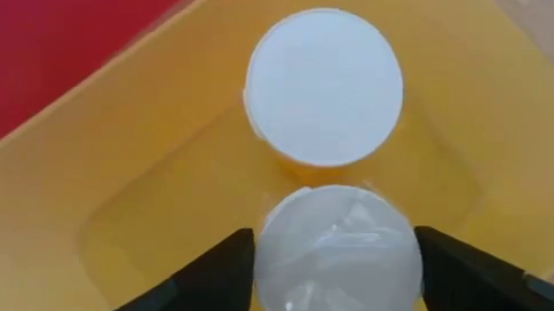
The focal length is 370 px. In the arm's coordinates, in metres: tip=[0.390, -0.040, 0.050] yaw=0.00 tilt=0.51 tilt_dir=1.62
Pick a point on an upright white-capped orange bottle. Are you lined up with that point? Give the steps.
Upright white-capped orange bottle: at (337, 264)
Going straight down, the gripper lands at: (336, 246)
Gap right in the image ≈ -0.001 m
Gap up in the image ≈ -0.004 m
Image right, in the arm's axes = (cos(yaw), sin(yaw)) = (cos(0.00), sin(0.00)) = (1.000, 0.000)
Image up, in the arm's axes = (-sin(yaw), cos(yaw)) = (0.000, 1.000)
Move = gap right × image right + gap up × image up = -0.001 × (1.000, 0.000) + (-0.004) × (0.000, 1.000) = (-0.001, -0.004) m
New position = tip + move = (0.390, -0.040) + (-0.001, -0.004) = (0.389, -0.044) m
Length of the move = √((-0.001)² + (-0.004)²) = 0.004 m
Lined up (within 0.02 m)? 0.004 < 0.02, so yes
